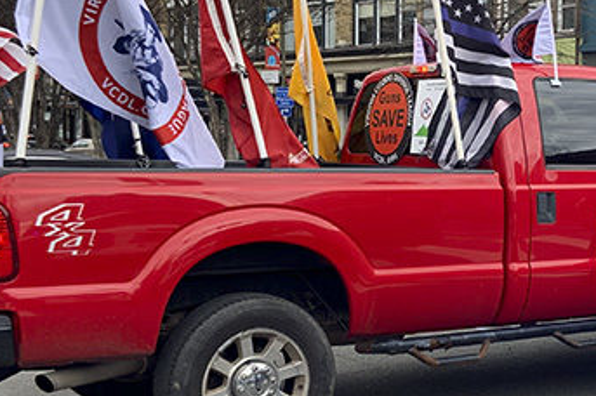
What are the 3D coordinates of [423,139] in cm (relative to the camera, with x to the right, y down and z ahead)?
(78, -36, 638)

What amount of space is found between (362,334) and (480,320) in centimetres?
74

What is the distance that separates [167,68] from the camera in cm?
600

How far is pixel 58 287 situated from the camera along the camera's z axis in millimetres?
4591

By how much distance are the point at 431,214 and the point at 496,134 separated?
69cm

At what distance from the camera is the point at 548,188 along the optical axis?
5783mm

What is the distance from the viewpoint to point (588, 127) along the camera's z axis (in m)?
6.09

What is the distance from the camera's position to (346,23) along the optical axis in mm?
39726

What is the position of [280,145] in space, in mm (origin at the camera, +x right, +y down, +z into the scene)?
(-104, -329, 6426)

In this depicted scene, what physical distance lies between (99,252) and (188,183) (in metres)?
0.52

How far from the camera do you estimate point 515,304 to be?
5.74m

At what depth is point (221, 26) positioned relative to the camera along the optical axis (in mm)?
6447

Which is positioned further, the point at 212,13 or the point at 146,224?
the point at 212,13

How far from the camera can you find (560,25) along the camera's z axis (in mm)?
31071

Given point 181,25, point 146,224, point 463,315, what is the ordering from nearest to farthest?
point 146,224, point 463,315, point 181,25

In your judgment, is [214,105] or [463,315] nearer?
[463,315]

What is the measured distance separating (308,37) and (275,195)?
2.58 metres

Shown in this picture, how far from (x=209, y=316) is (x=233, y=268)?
0.30 m

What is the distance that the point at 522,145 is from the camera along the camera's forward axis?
19.1 ft

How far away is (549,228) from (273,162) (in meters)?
1.73

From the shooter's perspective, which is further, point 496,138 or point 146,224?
point 496,138

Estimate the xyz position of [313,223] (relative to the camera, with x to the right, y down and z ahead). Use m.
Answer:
(0.08, 0.12, 5.12)

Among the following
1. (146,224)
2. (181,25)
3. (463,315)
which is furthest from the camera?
(181,25)
